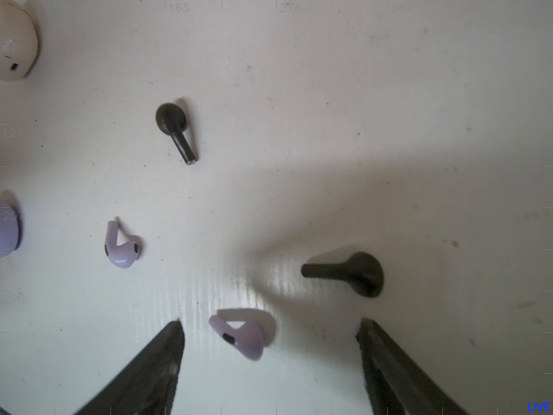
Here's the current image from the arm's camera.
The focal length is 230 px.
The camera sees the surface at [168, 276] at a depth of 13.9 cm.
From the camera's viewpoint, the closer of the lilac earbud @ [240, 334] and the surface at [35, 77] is the lilac earbud @ [240, 334].
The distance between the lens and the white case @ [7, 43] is 16.3 cm.
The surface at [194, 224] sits 12.9 cm from the camera.
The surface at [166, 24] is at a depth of 12.7 cm.
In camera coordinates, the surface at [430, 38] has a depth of 8.4 cm.
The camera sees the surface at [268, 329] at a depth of 11.8 cm.
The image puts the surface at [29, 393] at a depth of 21.5 cm.
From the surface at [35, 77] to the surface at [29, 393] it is 26.3 cm.
